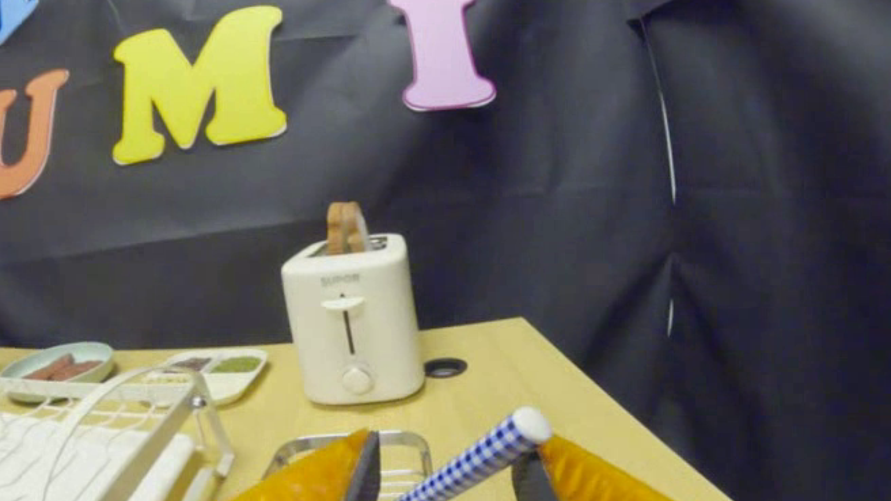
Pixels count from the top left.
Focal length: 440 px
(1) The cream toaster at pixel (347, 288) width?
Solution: roughly 11.7 centimetres
